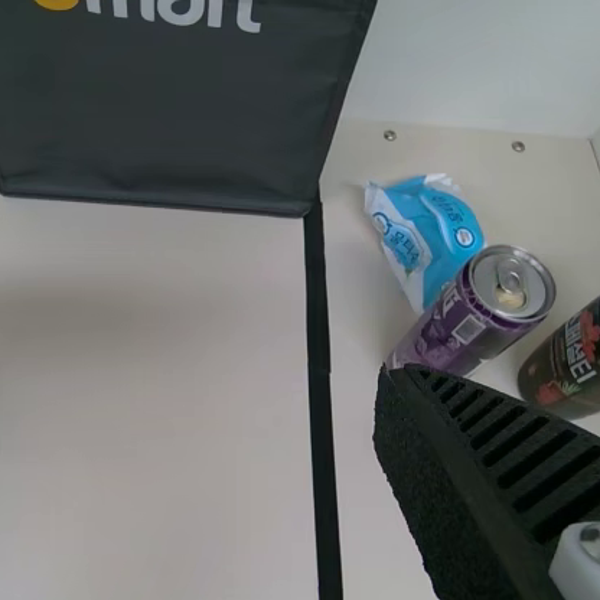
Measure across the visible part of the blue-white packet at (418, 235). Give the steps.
Actual size ≈ 7.9 cm
Endpoints: (385, 252), (470, 210)
Apparent size = √((470 − 385)² + (252 − 210)²) = 95 px
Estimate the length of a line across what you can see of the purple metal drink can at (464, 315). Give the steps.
Actual size ≈ 5.2 cm
Endpoints: (442, 293), (501, 352)
Apparent size = √((501 − 442)² + (352 − 293)²) = 83 px
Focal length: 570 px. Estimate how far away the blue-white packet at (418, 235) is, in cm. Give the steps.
Distance = focal length × actual size / apparent size = 570 × 7.9 / 95 = 47.4 cm
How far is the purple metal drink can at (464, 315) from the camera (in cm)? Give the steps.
Distance = focal length × actual size / apparent size = 570 × 5.2 / 83 = 35.7 cm
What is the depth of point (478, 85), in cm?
55.5
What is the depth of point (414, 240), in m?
0.484
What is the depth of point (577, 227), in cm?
55.7
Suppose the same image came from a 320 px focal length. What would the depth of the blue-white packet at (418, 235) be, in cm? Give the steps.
Distance = focal length × actual size / apparent size = 320 × 7.9 / 95 = 26.6 cm
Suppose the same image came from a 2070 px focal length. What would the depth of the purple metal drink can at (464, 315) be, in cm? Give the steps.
Distance = focal length × actual size / apparent size = 2070 × 5.2 / 83 = 129.7 cm
